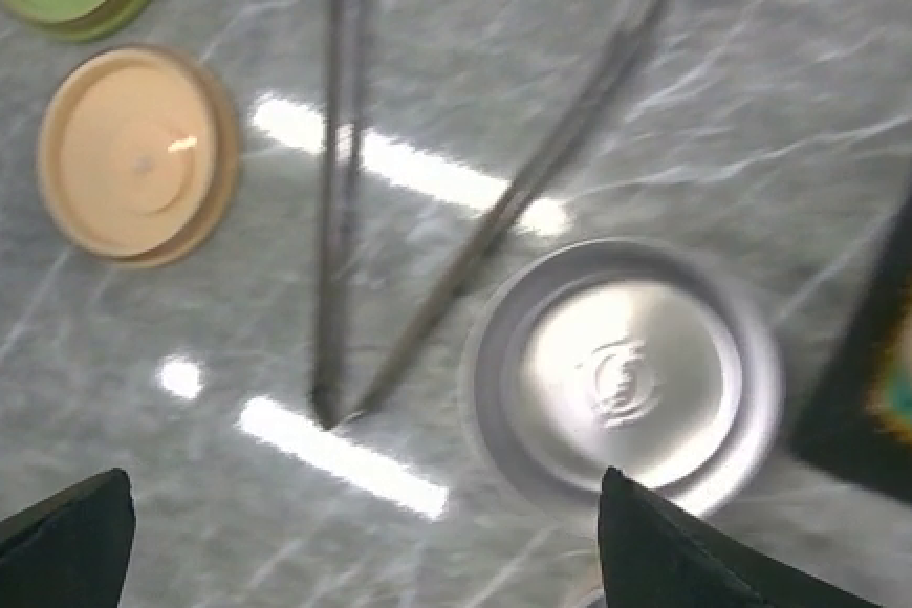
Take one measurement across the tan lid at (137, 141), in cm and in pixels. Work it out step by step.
Real size ≈ 11.0 cm
Edge pixels: (137, 49), (137, 263)
Apparent size = 263 - 49 = 214 px
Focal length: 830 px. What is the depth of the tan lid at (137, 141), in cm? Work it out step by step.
Depth = focal length · real size / apparent size = 830 · 11.0 / 214 = 42.7 cm
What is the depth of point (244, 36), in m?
0.415
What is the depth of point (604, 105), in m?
0.367
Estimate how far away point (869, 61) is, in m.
0.336
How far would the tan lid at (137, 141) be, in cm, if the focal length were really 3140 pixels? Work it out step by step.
Depth = focal length · real size / apparent size = 3140 · 11.0 / 214 = 161.4 cm
